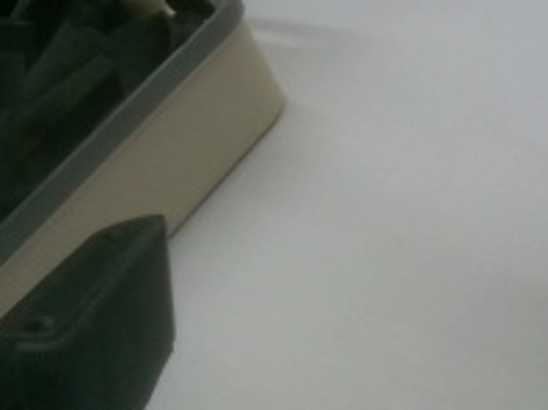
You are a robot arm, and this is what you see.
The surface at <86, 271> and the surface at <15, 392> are 20 millimeters apart.
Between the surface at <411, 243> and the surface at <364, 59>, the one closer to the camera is the surface at <411, 243>.
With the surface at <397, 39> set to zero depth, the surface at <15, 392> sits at -347 millimeters.
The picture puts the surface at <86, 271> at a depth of 82 millimeters.
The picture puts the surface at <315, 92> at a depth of 420 millimeters.
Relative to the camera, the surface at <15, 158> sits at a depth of 376 millimeters.
